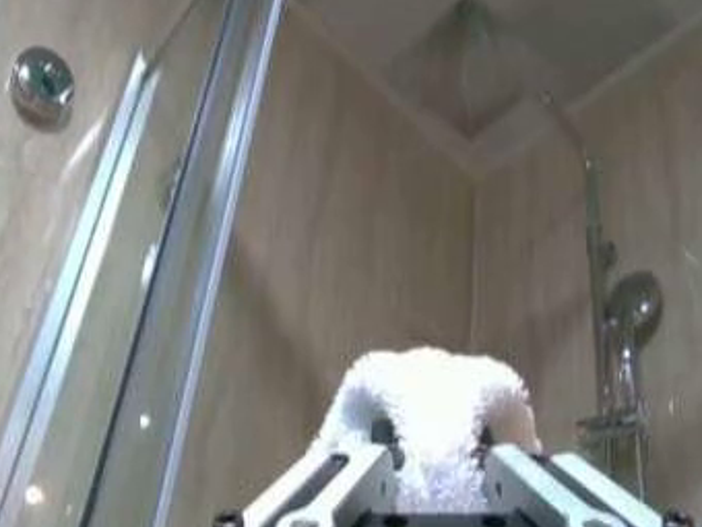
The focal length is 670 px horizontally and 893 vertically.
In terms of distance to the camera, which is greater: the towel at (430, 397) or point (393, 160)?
That's point (393, 160).
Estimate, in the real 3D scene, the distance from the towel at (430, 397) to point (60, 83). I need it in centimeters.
Straight line: 104.1 centimeters.
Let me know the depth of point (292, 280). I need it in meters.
It's roughly 1.296 meters from the lens.
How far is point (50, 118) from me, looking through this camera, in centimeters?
Somewhere near 109.8 centimeters.
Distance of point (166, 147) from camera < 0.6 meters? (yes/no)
No
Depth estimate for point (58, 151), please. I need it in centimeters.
It's about 109.1 centimeters away.
